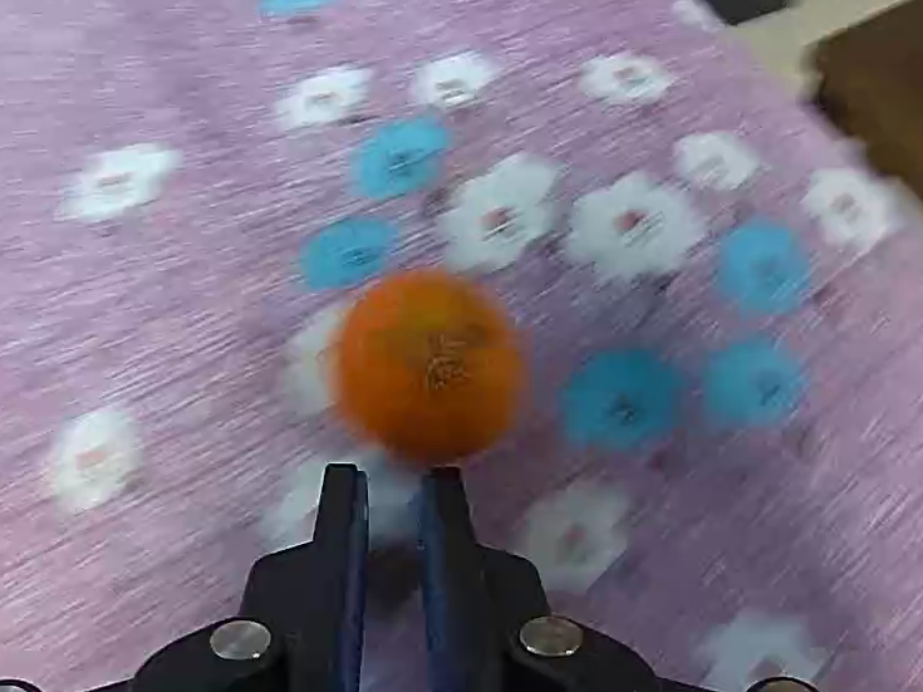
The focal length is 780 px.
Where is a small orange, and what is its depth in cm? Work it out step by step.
Position in the image: (430, 368)
Opposite edges: (341, 314), (515, 419)
Size in the image = sqrt((515 - 341)**2 + (419 - 314)**2) = 203 px
Actual size ~ 3.4 cm
Depth = focal length * actual size / size in the image = 780 * 3.4 / 203 = 13.1 cm
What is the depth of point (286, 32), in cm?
20.3
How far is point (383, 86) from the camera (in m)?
0.187
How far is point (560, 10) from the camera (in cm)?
19.4
